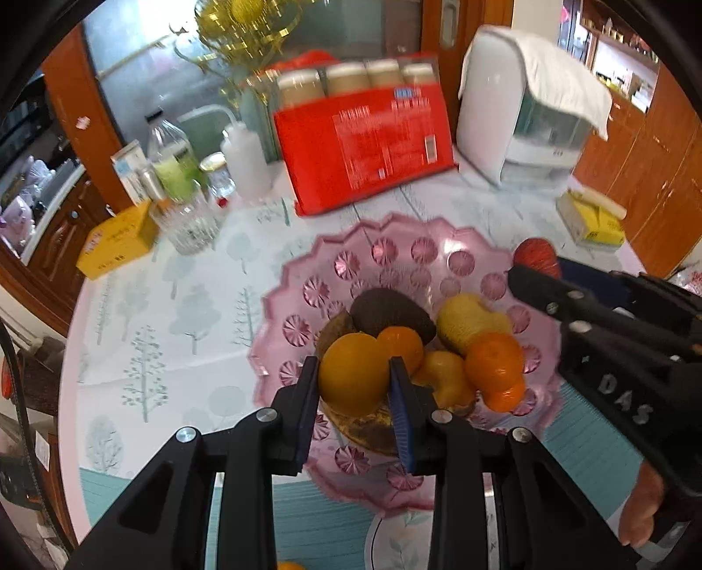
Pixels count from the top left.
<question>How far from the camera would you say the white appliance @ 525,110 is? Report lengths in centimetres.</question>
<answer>The camera is separated from the white appliance @ 525,110 by 26.0 centimetres.</answer>
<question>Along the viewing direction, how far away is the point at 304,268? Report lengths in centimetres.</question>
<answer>The point at 304,268 appears at a camera distance of 25.2 centimetres.</answer>
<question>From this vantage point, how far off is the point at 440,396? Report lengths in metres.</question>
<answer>Looking through the camera, the point at 440,396 is about 0.181 metres away.</answer>
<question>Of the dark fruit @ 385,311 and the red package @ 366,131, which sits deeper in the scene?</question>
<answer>When the dark fruit @ 385,311 and the red package @ 366,131 are compared by camera distance, the farther is the red package.</answer>
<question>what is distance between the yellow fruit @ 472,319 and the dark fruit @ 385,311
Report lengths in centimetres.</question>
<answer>Between the yellow fruit @ 472,319 and the dark fruit @ 385,311, the distance is 7.5 centimetres.</answer>
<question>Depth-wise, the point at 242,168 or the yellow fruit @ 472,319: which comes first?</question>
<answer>Between the point at 242,168 and the yellow fruit @ 472,319, the one closer to the camera is the yellow fruit @ 472,319.</answer>
